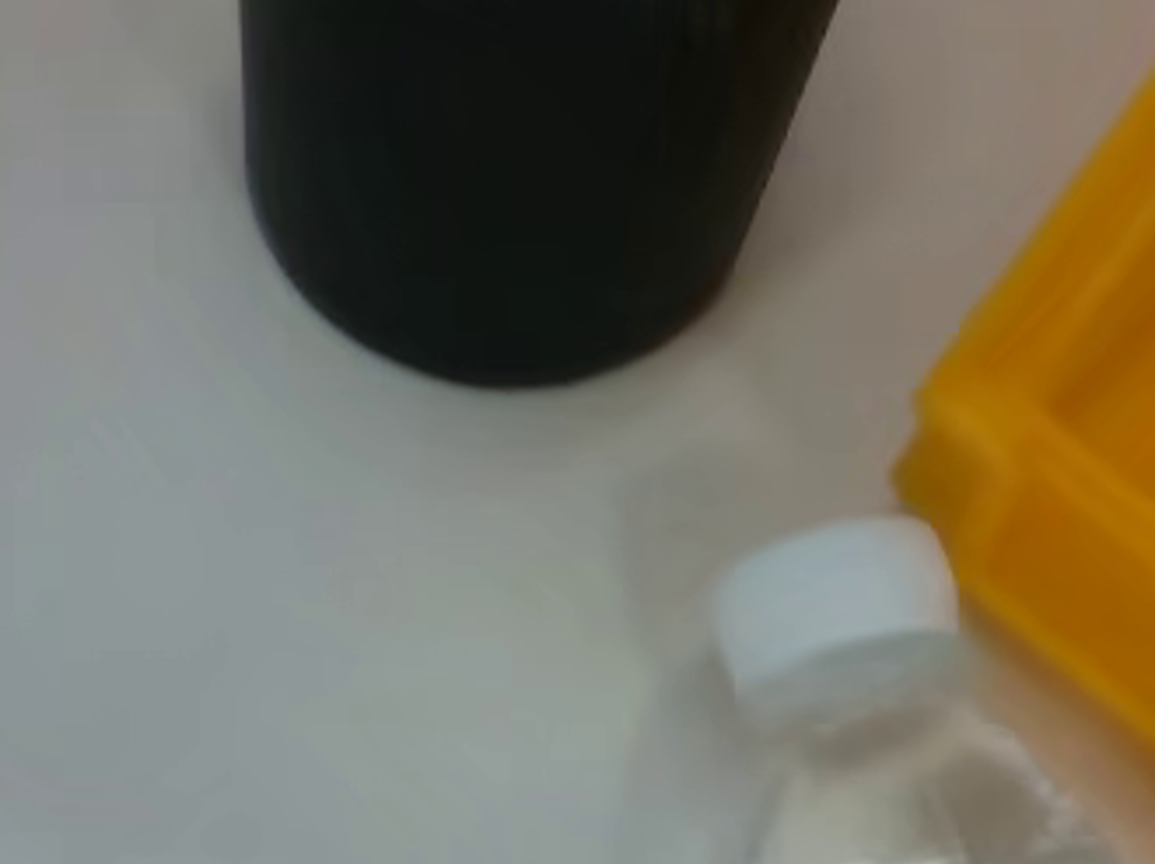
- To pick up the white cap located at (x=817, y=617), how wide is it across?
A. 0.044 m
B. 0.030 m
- B
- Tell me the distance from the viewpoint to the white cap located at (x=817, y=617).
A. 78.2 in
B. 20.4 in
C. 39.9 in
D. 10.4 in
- D
